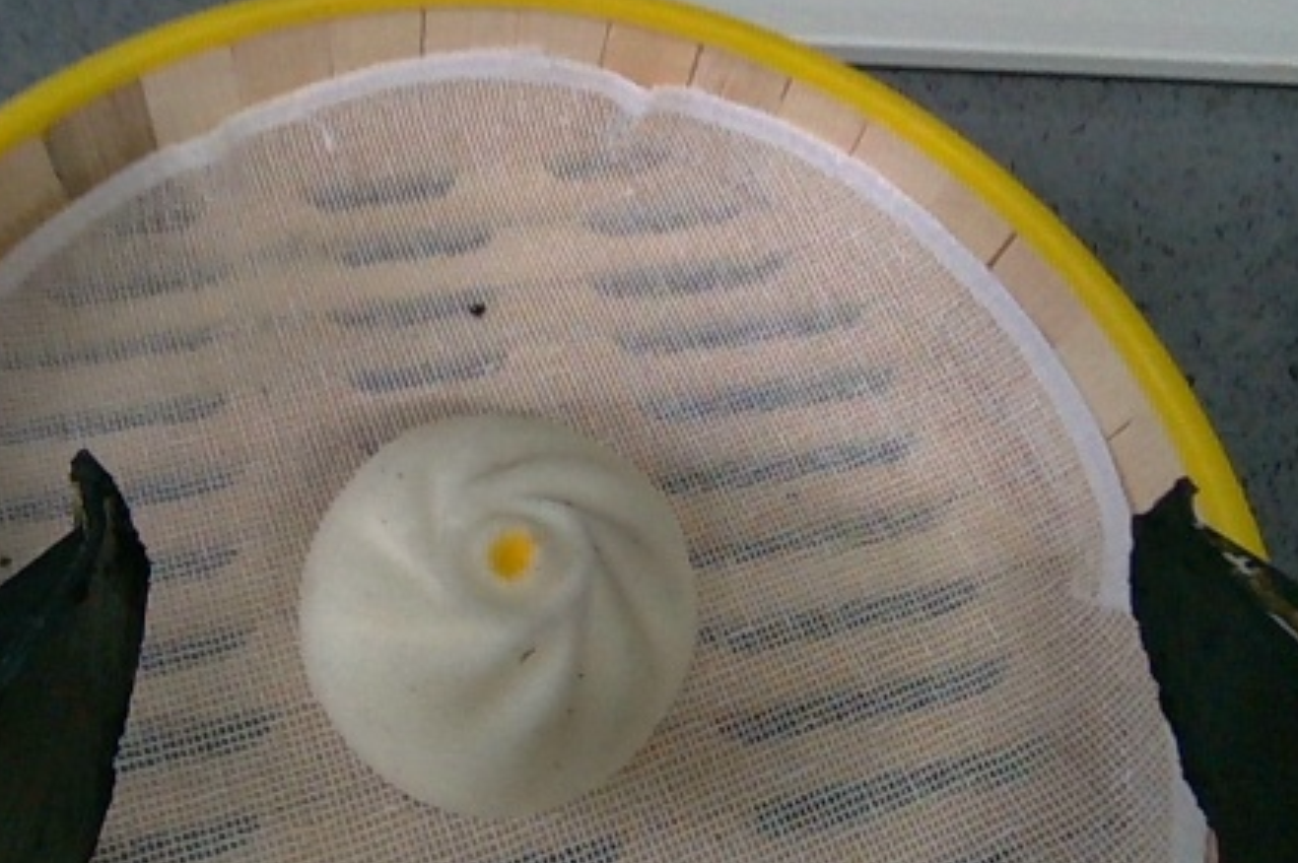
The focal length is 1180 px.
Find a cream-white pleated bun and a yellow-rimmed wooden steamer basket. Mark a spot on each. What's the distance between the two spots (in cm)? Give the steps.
Cream-white pleated bun: pixel (495, 580), depth ~ 15.4 cm
Yellow-rimmed wooden steamer basket: pixel (308, 223), depth ~ 22.0 cm
Gap across the image ~ 6.2 cm
Depth gap = 22.0 - 15.4 = 6.6 cm
Total distance = sqrt(gap across the image**2 + depth gap**2) = sqrt(6.2**2 + 6.6**2) = 9.1 cm
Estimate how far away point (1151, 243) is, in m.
0.28
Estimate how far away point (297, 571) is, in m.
0.19
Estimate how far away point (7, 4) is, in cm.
28.1
